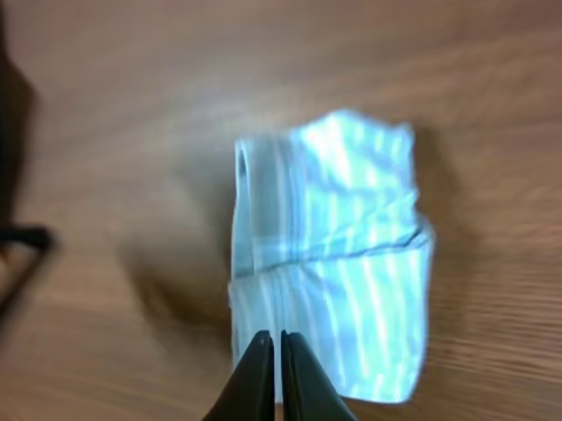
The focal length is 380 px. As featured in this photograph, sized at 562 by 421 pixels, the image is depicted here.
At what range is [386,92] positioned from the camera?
0.631 ft

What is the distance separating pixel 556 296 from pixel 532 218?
0.035m

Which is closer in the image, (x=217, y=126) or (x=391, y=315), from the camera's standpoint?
(x=391, y=315)

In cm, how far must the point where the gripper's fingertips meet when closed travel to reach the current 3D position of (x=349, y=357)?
9.3

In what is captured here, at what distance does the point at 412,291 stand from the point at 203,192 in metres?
0.152

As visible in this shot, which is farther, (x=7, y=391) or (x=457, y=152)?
(x=7, y=391)

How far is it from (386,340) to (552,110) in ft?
0.401

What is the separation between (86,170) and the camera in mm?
328

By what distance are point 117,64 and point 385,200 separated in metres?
0.245

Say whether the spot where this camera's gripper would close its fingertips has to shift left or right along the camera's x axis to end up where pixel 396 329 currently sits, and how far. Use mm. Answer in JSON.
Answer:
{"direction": "right", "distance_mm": 52}

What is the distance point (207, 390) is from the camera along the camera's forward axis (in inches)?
10.53

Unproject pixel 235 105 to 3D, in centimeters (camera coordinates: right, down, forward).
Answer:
(-2.9, -6.7, 24.2)

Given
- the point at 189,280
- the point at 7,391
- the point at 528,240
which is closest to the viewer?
the point at 528,240

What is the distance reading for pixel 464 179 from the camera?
6.92 inches

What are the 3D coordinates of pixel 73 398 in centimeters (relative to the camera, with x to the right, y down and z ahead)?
(-19.6, 17.7, 35.7)

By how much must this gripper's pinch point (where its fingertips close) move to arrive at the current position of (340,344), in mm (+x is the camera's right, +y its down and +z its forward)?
(26, 28, 81)

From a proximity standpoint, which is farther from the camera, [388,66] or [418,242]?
[388,66]

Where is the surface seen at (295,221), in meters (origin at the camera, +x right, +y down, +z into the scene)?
(0.007, 0.005, 0.175)

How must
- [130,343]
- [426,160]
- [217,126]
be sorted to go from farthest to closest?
1. [130,343]
2. [217,126]
3. [426,160]

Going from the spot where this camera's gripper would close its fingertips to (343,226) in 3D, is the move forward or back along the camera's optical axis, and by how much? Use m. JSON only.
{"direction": "forward", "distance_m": 0.079}

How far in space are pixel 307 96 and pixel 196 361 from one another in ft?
0.648

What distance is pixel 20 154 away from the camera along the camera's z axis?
0.384 metres

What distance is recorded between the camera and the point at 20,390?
0.411 m

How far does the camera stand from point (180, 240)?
0.895 ft

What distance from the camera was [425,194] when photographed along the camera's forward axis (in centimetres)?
18.5

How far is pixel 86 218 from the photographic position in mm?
332

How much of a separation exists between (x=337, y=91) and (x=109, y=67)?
0.663 ft
